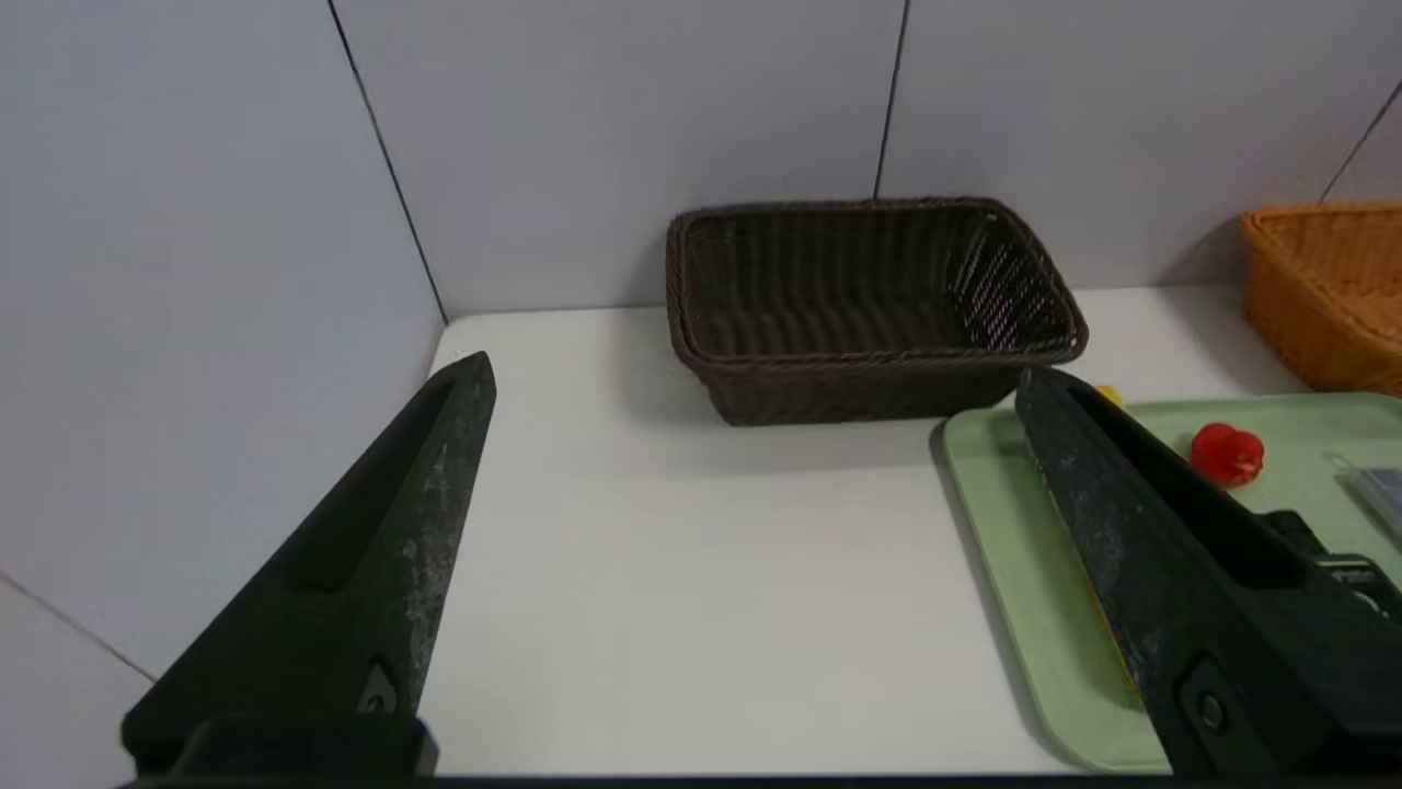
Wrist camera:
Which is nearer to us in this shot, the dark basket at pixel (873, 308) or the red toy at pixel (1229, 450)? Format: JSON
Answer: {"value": "red toy"}
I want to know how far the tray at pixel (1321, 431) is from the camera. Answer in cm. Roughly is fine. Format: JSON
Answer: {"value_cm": 54}
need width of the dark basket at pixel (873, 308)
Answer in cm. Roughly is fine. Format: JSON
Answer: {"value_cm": 19}
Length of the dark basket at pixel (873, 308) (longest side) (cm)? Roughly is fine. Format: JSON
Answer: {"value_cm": 29}
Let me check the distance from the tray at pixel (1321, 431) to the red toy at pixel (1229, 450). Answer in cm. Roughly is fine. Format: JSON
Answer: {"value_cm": 12}
